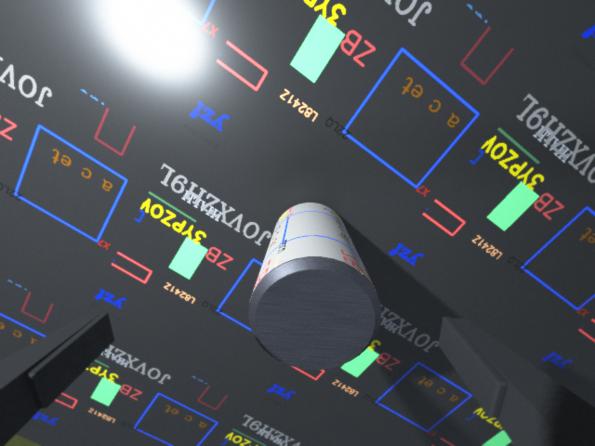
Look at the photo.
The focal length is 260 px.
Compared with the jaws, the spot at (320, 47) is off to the right.
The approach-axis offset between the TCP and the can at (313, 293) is 1.4 inches.
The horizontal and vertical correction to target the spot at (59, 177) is 8.2 inches left and 1.2 inches up.
